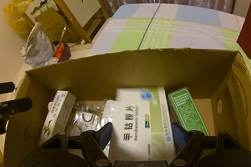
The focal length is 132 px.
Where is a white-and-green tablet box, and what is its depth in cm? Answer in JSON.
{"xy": [141, 112], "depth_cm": 13.0}
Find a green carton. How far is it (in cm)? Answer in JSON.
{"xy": [187, 110], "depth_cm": 16.9}
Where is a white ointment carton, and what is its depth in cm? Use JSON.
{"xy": [56, 112], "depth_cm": 19.9}
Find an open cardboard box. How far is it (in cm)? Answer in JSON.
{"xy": [134, 63], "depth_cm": 15.2}
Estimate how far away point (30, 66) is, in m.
0.904
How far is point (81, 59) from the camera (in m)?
0.148
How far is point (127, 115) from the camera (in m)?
0.129
